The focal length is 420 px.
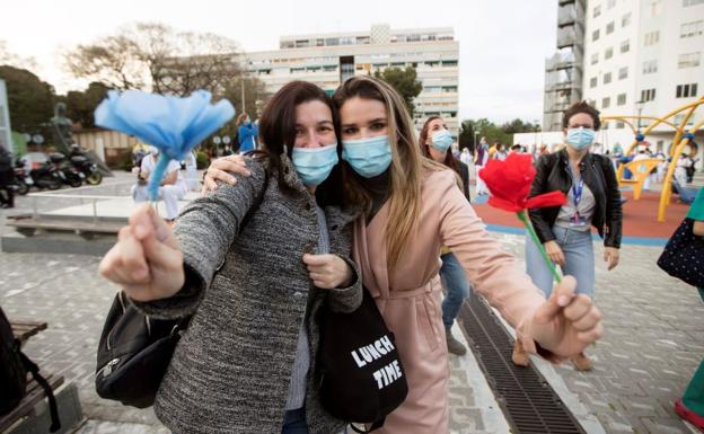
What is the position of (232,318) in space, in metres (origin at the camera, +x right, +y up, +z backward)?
(-0.35, -0.30, -1.23)

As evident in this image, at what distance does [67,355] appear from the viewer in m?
3.71

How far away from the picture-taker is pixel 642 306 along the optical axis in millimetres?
4906

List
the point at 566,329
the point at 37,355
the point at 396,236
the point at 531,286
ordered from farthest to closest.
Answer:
1. the point at 37,355
2. the point at 396,236
3. the point at 531,286
4. the point at 566,329

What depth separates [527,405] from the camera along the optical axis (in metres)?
2.98

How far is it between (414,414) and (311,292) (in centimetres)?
69

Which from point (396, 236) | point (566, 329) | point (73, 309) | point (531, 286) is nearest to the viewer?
point (566, 329)

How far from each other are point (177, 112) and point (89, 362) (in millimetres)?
3673

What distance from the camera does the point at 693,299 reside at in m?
5.08

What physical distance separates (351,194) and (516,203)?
59 centimetres

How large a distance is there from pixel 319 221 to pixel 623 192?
18.2 metres

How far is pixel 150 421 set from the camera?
2816 mm

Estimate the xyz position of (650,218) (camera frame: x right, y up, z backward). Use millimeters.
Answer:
(7564, -29, -10656)

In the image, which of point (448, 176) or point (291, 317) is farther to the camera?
point (448, 176)

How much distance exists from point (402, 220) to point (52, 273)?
6.61 m

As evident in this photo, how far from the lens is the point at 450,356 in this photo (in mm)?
3730

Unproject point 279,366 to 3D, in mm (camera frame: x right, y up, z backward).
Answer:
(-219, -452, -1266)

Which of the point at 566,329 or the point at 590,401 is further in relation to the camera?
the point at 590,401

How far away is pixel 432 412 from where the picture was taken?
1621 millimetres

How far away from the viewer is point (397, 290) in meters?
1.60

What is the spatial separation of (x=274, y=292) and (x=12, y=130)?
40.3m

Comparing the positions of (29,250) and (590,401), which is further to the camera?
(29,250)

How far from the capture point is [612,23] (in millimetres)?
48031
